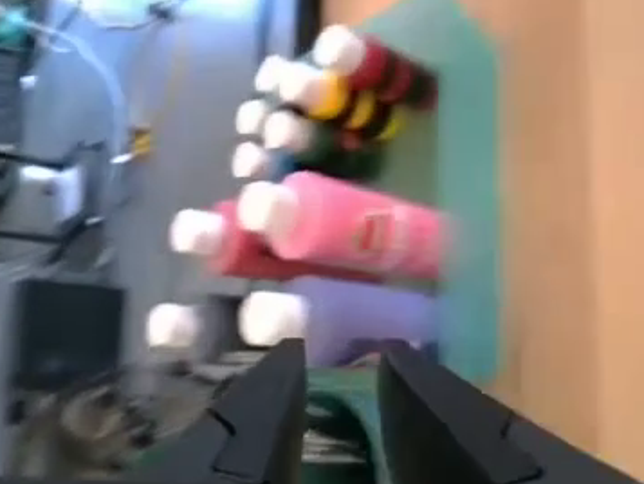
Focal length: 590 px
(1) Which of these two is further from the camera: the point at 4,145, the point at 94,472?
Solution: The point at 4,145.
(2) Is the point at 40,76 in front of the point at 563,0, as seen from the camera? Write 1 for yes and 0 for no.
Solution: 0
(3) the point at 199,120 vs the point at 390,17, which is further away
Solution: The point at 199,120.
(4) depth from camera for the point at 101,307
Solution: 9.0 ft.
